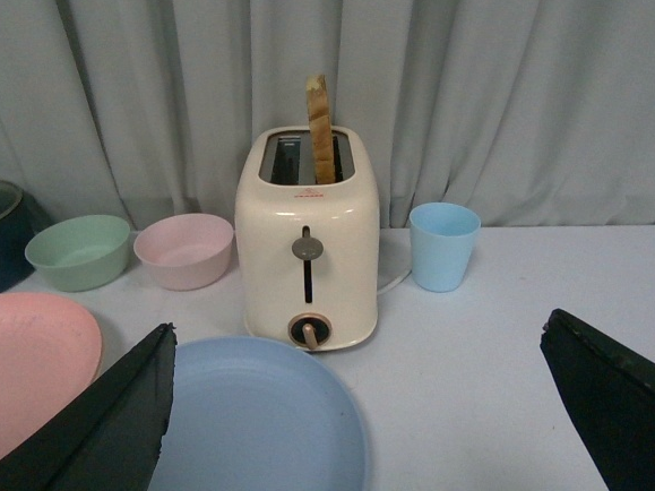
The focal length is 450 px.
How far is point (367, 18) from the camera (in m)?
0.45
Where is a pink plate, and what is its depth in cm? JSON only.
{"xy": [22, 352], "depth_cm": 43.7}
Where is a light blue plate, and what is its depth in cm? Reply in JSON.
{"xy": [265, 420], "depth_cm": 36.9}
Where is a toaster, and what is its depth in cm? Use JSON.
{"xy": [308, 237], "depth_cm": 35.5}
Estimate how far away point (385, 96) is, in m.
0.49
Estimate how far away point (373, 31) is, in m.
0.45
